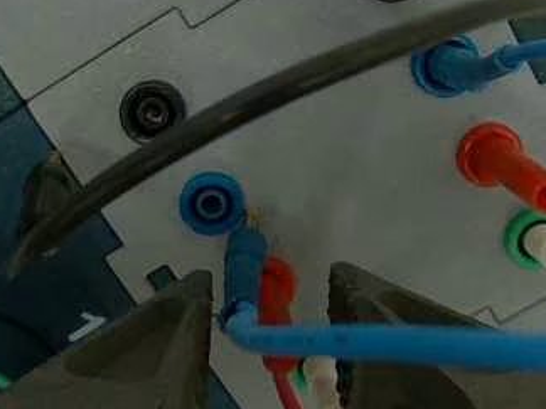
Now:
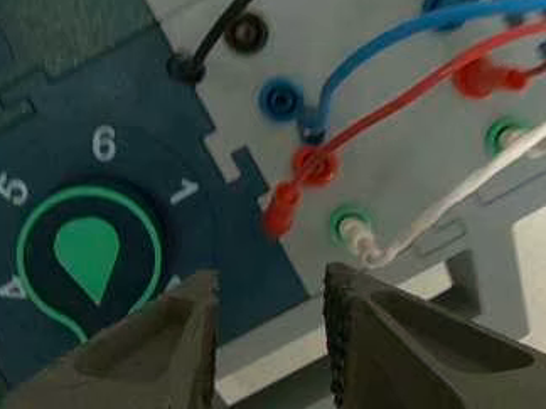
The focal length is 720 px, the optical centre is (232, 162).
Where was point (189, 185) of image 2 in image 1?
[92, 320]
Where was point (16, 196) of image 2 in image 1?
out of view
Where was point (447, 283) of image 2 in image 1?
hidden
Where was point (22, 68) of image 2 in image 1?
out of view
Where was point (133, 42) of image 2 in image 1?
out of view
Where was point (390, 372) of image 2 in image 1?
on the gripper
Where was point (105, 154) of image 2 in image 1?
out of view
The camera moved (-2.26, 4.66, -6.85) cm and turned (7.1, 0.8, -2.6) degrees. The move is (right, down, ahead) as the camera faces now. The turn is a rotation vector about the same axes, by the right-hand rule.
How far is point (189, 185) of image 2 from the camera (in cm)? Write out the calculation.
Same point in image 1: (92, 320)
Lens distortion: small
With the camera's turn undone = (92, 320) rotated by (-7.1, -0.8, 2.6) degrees = (67, 410)
Shift in y = 410 − 185 = 225 px
Pixels from centre = 410 − 162 = 248 px
Depth = (focal length × move down − pixels from centre × move ahead) / shift = (720 × 4.66 − 248 × (-6.85)) / 225 = (3355.2 − (-1698.8)) / 225 = 5054 / 225 = 22.5 cm
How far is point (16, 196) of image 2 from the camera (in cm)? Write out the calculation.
Same point in image 1: out of view, so can't triangulate
Estimated depth ≈ 22.4 cm
